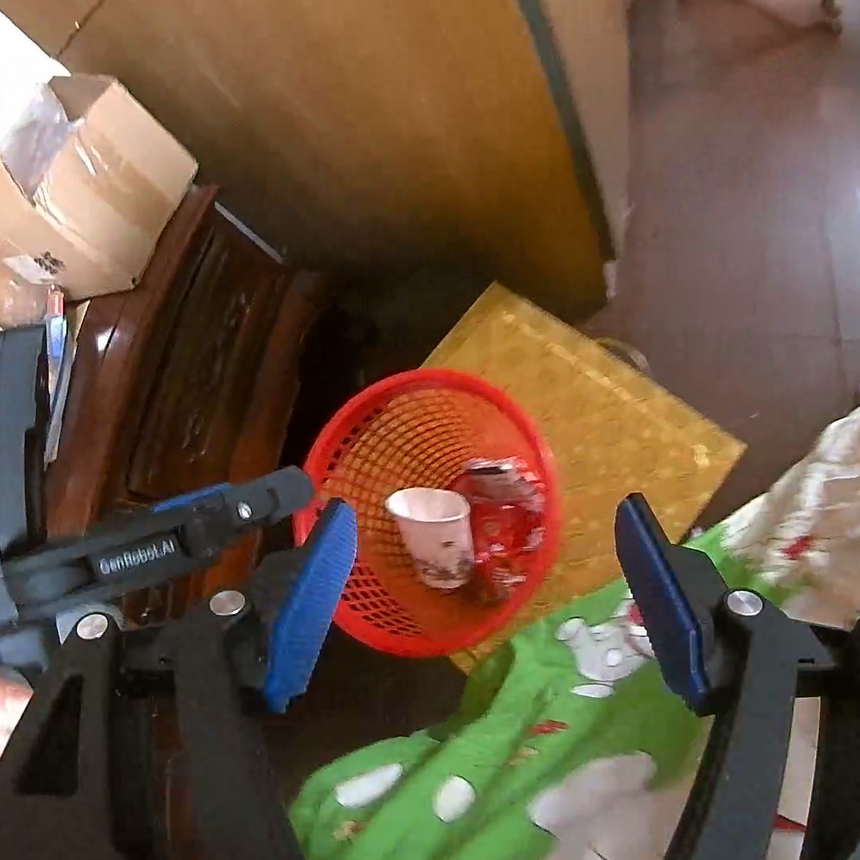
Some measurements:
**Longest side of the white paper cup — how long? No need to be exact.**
~0.10 m

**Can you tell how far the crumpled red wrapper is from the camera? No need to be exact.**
~0.45 m

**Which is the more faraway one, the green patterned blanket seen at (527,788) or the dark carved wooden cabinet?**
the dark carved wooden cabinet

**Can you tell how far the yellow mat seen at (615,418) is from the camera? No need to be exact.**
~0.49 m

